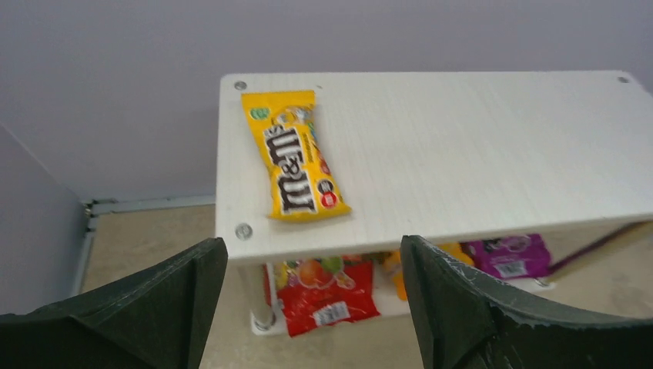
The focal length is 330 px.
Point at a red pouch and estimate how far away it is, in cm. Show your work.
Pixel: (323, 284)
Edges: (278, 301), (372, 285)
Size in the image = sqrt((372 - 278)^2 + (301 - 285)^2) = 95 px
True size ≈ 13.2 cm
Depth = focal length * true size / size in the image = 330 * 13.2 / 95 = 45.9 cm
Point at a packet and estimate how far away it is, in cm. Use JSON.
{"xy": [306, 197], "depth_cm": 24.1}
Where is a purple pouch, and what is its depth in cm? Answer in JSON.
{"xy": [513, 257], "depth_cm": 52.2}
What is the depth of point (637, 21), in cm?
49.1
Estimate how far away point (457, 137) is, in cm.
32.0
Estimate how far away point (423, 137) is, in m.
0.315
